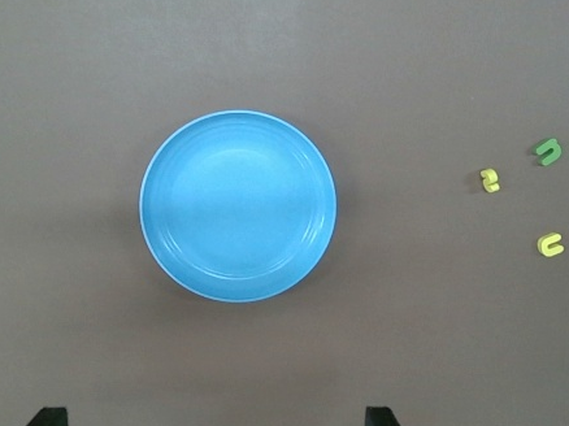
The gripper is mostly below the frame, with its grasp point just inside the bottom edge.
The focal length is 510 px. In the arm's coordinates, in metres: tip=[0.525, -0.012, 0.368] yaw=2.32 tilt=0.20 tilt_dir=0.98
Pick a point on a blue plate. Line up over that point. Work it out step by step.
Blue plate: at (238, 188)
Spot straight below the gripper: (222, 190)
Gap right in the image ≈ 0.016 m
Gap up in the image ≈ 0.001 m
Image right, in the arm's axes = (cos(yaw), sin(yaw)) = (cos(2.32), sin(2.32)) = (-0.681, 0.732)
Image up, in the arm's axes = (-sin(yaw), cos(yaw)) = (-0.732, -0.681)
Move = gap right × image right + gap up × image up = 0.016 × (-0.681, 0.732) + 0.001 × (-0.732, -0.681) = (-0.012, 0.011) m
Target = tip + move = (0.525, -0.012) + (-0.012, 0.011) = (0.513, -0.001) m
Length of the move = √((-0.012)² + 0.011²) = 0.016 m
Lined up before moving (within 0.02 m)? 0.016 < 0.02, so yes
